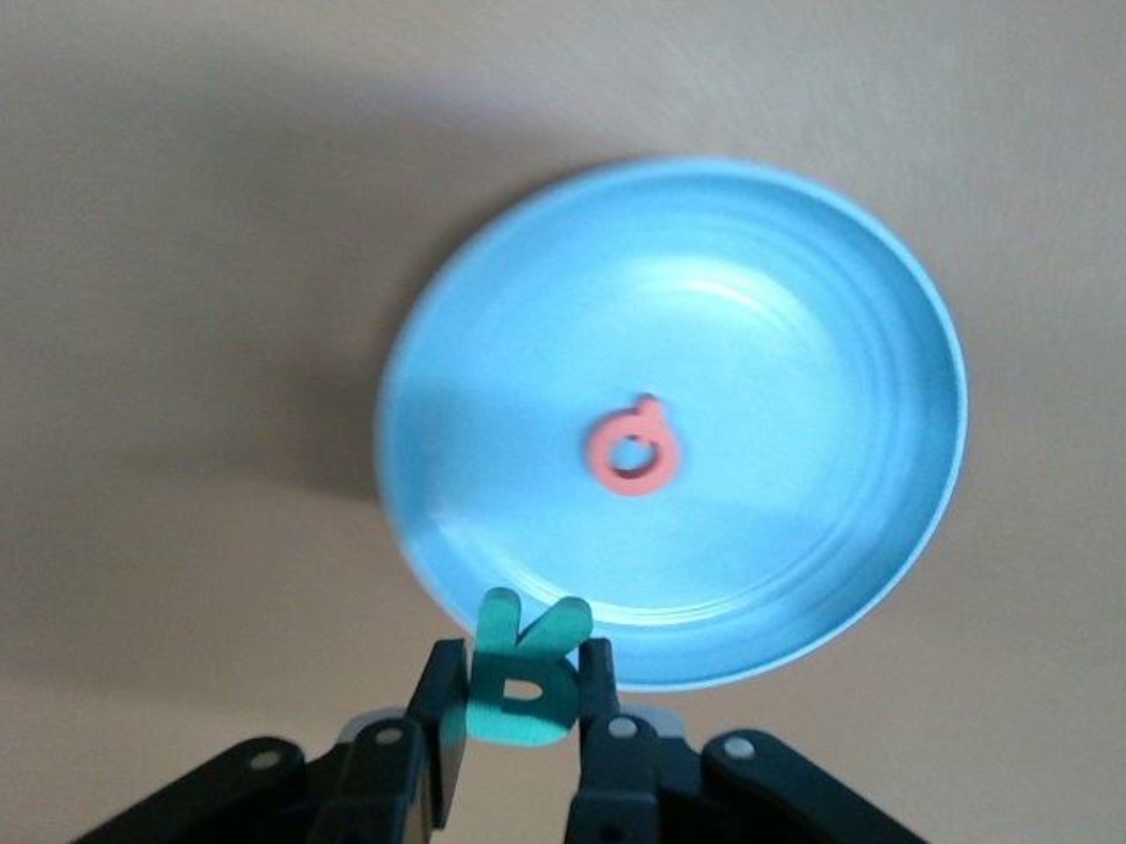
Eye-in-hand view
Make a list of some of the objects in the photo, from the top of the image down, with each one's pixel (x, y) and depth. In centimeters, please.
- blue plate: [718, 408]; 24.4 cm
- pink foam ring: [644, 422]; 24.0 cm

